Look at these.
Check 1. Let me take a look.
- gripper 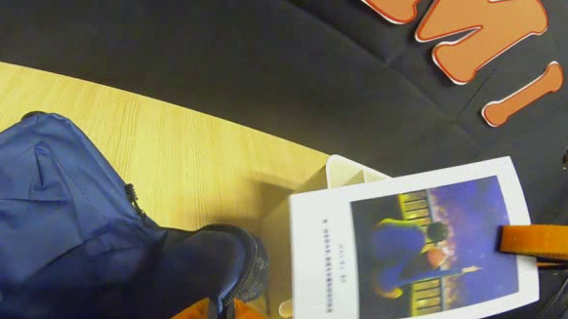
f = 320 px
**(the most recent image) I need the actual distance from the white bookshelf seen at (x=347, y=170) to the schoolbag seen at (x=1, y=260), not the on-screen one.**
0.450 m.

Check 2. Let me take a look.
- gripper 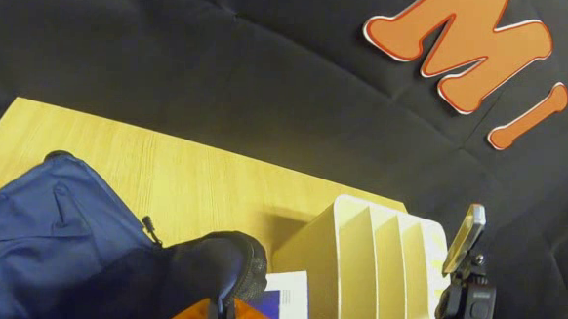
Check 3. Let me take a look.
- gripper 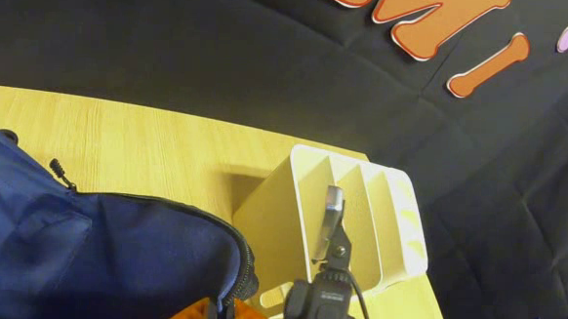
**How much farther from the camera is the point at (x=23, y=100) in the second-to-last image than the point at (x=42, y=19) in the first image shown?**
0.111 m.

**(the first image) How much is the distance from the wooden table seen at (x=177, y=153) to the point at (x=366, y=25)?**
0.395 m.

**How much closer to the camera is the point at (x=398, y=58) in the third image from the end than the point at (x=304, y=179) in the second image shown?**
0.223 m.

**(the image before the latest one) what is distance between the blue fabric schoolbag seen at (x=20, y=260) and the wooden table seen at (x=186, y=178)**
0.351 m.

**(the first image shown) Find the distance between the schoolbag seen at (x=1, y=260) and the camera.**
0.178 m.

